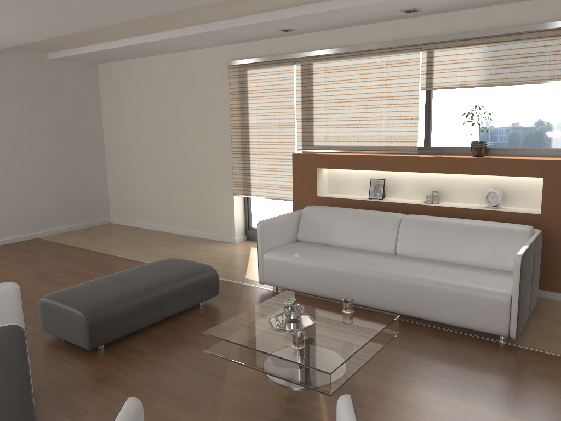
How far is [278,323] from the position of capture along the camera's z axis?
3068 mm

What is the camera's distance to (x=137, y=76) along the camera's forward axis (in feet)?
23.2

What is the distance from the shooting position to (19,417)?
2.31 meters

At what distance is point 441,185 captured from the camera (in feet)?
16.0

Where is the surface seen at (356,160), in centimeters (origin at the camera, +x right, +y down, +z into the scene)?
(80, -53, 510)

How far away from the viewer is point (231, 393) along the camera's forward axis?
2.83 metres

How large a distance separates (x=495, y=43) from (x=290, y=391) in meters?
3.40

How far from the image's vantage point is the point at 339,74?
516 cm

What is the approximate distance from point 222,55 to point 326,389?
15.3 ft

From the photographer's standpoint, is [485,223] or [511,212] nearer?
[485,223]

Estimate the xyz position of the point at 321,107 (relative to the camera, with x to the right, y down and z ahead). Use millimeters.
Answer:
(449, -1136, 5342)

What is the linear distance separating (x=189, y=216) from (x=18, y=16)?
10.9 feet

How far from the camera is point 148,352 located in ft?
11.1

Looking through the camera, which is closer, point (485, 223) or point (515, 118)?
point (485, 223)

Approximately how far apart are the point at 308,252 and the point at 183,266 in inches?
43.8

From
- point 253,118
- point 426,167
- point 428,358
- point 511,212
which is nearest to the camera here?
point 428,358

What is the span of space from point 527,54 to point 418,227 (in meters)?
1.72

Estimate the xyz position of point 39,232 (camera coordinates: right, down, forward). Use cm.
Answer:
(-348, 31, 703)

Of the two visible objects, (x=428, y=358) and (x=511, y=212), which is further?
(x=511, y=212)

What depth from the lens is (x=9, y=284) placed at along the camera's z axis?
285cm

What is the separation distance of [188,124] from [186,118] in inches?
3.4

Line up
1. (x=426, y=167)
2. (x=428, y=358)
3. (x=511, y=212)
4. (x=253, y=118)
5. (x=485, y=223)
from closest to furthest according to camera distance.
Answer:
(x=428, y=358) → (x=485, y=223) → (x=511, y=212) → (x=426, y=167) → (x=253, y=118)

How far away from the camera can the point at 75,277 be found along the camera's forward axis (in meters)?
5.10
